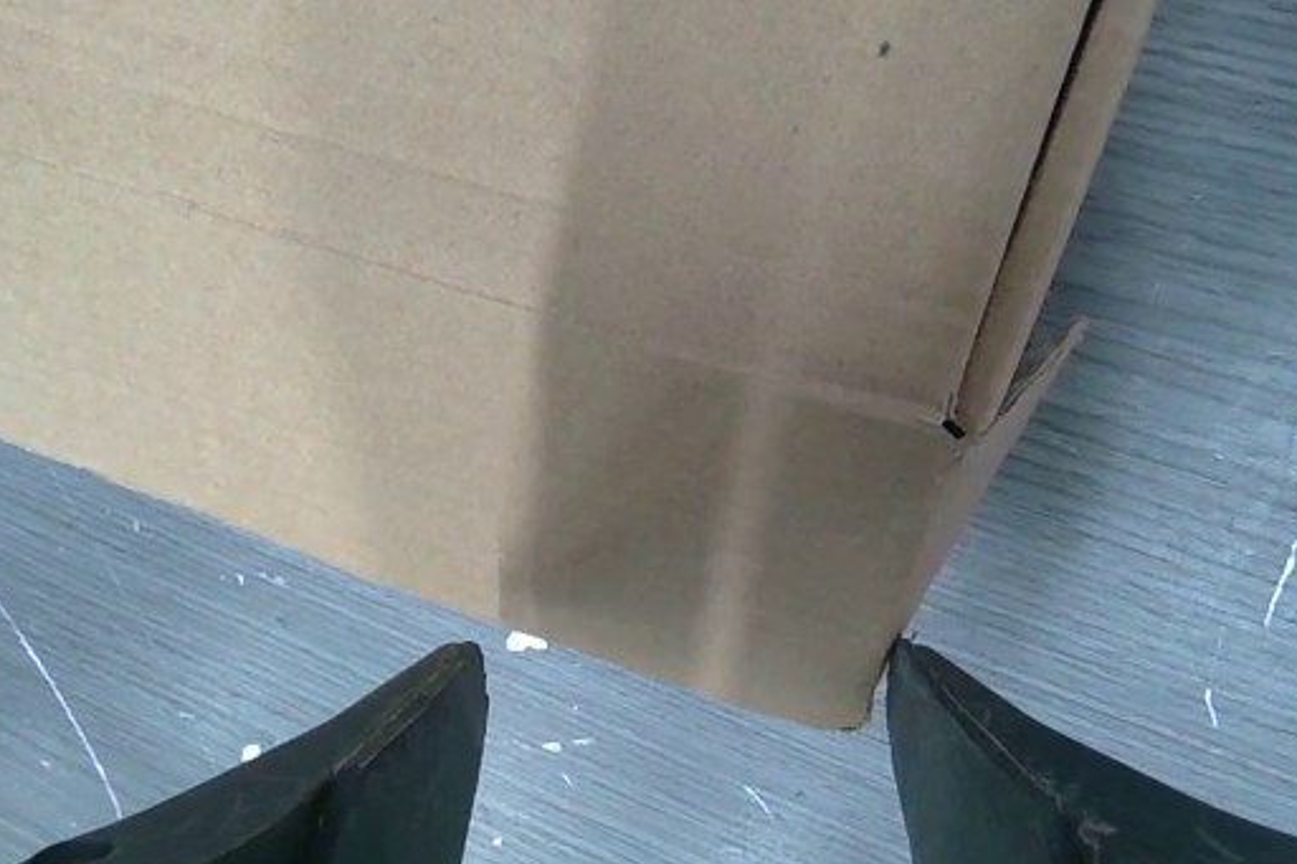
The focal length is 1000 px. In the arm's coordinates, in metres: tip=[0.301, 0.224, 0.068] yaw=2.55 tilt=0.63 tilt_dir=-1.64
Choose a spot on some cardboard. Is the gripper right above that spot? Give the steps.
Cardboard: at (561, 274)
Where the gripper would land: (676, 657)
Gap right in the picture ≈ -0.013 m
Gap up in the picture ≈ 0.057 m
Picture right, in the arm's axes = (cos(yaw), sin(yaw)) = (cos(2.55), sin(2.55)) = (-0.830, 0.558)
Picture up, in the arm's axes = (-sin(yaw), cos(yaw)) = (-0.558, -0.830)
Move = gap right · picture right + gap up · picture up = -0.013 · (-0.830, 0.558) + 0.057 · (-0.558, -0.830) = (-0.021, -0.055) m
Goal = tip + move = (0.301, 0.224) + (-0.021, -0.055) = (0.280, 0.169) m
Length of the move = √((-0.021)² + (-0.055)²) = 0.059 m
Lined up (within 0.02 m)? 0.059 ≥ 0.02, so no
